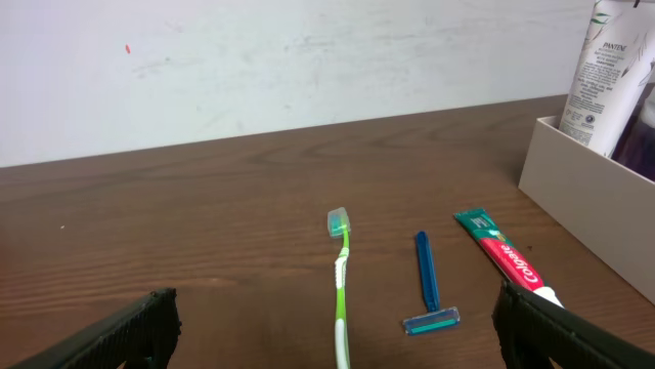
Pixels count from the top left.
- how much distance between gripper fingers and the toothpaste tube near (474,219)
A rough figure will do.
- 30 cm
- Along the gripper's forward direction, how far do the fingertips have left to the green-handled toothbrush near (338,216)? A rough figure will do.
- 25 cm
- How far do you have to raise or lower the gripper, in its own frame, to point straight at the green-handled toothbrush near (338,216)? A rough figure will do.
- 12 cm down
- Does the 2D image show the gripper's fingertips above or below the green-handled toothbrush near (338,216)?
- below
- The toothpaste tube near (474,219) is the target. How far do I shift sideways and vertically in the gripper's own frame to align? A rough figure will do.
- 15 cm right / 12 cm down
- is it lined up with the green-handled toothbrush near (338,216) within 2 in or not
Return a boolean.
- false
